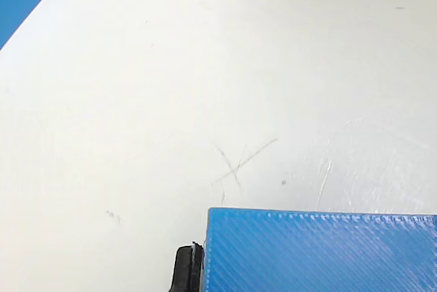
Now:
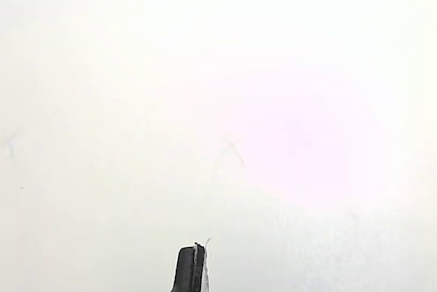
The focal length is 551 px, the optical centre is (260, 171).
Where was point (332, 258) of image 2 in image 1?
out of view
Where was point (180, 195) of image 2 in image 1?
out of view
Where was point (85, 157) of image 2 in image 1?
out of view
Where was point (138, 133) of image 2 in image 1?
out of view
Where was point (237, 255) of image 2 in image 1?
out of view
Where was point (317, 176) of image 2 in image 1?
out of view
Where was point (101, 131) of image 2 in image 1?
out of view
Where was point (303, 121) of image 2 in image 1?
out of view
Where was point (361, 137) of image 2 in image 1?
out of view
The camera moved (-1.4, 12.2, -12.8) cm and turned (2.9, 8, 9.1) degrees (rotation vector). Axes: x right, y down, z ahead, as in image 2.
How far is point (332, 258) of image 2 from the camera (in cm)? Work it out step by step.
In image 1: out of view, so can't triangulate
Estimated depth ≈ 22.1 cm
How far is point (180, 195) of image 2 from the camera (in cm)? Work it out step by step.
In image 1: out of view, so can't triangulate
Estimated depth ≈ 22.7 cm
